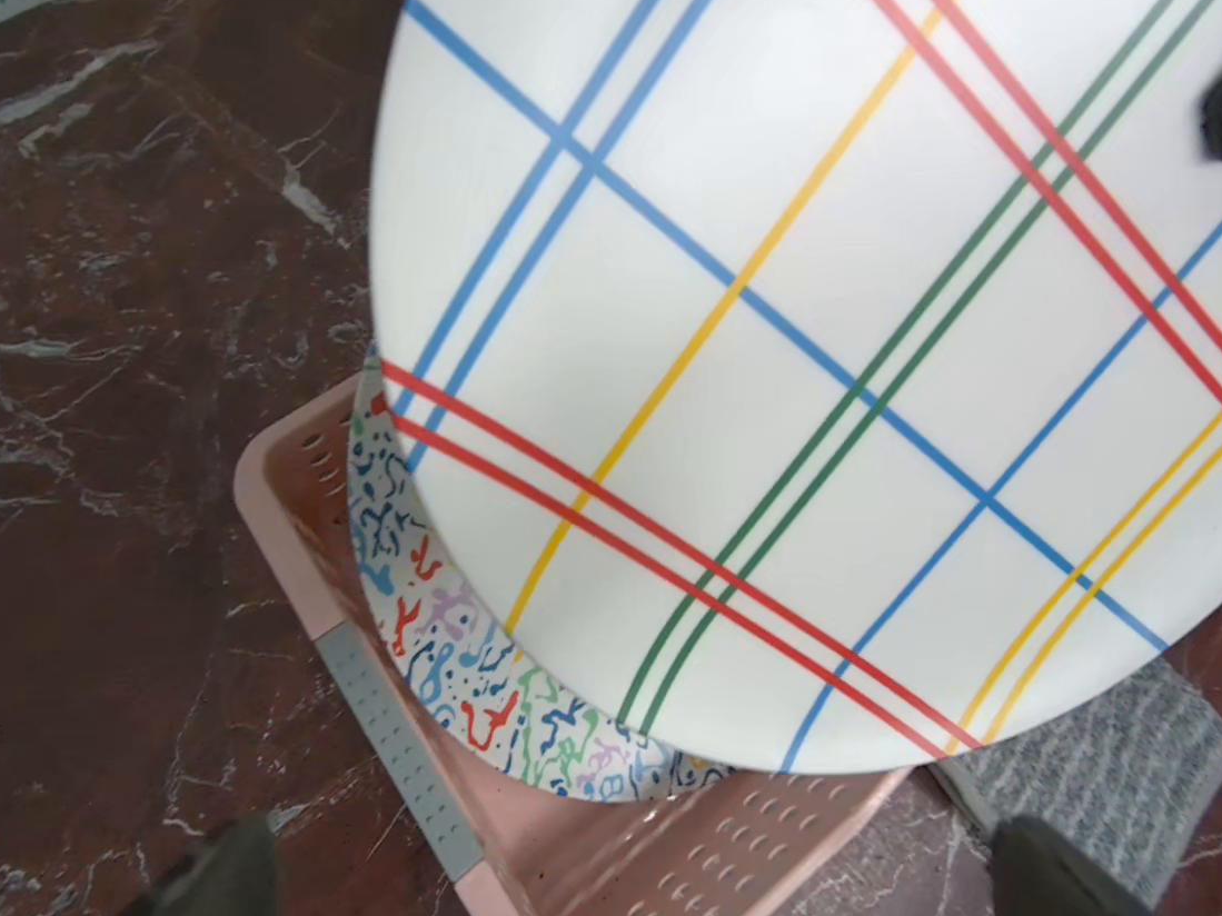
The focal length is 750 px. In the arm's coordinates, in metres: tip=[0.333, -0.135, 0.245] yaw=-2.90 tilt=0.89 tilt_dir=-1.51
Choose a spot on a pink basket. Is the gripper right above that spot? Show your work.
Pink basket: at (612, 897)
Where the gripper would land: (501, 790)
Gap right in the picture ≈ 0.045 m
Gap up in the picture ≈ -0.036 m
Picture right, in the arm's axes = (cos(yaw), sin(yaw)) = (cos(-2.90), sin(-2.90)) = (-0.971, -0.239)
Picture up, in the arm's axes = (-sin(yaw), cos(yaw)) = (0.239, -0.971)
Move = gap right × picture right + gap up × picture up = 0.045 × (-0.971, -0.239) + (-0.036) × (0.239, -0.971) = (-0.052, 0.024) m
Goal = tip + move = (0.333, -0.135) + (-0.052, 0.024) = (0.281, -0.111) m
Length of the move = √((-0.052)² + 0.024²) = 0.057 m
Lined up (within 0.02 m)? 0.057 ≥ 0.02, so no
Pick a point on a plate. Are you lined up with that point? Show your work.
Plate: at (878, 379)
Where the gripper would land: (501, 790)
Gap right in the picture ≈ 0.068 m
Gap up in the picture ≈ 0.086 m
Picture right, in the arm's axes = (cos(yaw), sin(yaw)) = (cos(-2.90), sin(-2.90)) = (-0.971, -0.239)
Picture up, in the arm's axes = (-sin(yaw), cos(yaw)) = (0.239, -0.971)
Move = gap right × picture right + gap up × picture up = 0.068 × (-0.971, -0.239) + 0.086 × (0.239, -0.971) = (-0.045, -0.100) m
Goal = tip + move = (0.333, -0.135) + (-0.045, -0.100) = (0.288, -0.235) m
Length of the move = √((-0.045)² + (-0.100)²) = 0.110 m
Lined up (within 0.02 m)? 0.110 ≥ 0.02, so no
